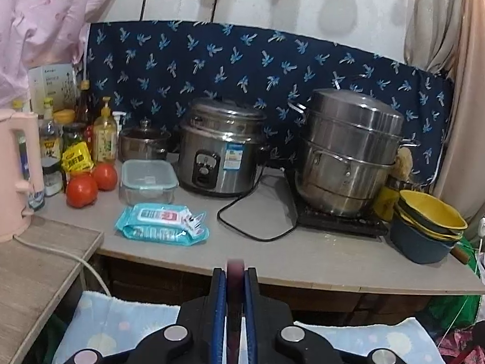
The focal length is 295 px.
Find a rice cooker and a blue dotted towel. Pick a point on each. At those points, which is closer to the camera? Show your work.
Rice cooker: pixel (222, 149), depth ≈ 78.1 cm
Blue dotted towel: pixel (109, 319), depth ≈ 42.1 cm
Comparison: 42.1 < 78.1
Closer to the camera: blue dotted towel
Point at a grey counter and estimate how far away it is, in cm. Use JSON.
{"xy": [329, 262], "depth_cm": 65.3}
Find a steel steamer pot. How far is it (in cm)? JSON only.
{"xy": [351, 155], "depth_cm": 69.9}
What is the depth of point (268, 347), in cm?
8.0
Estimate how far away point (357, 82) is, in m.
0.945
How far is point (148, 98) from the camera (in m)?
1.035
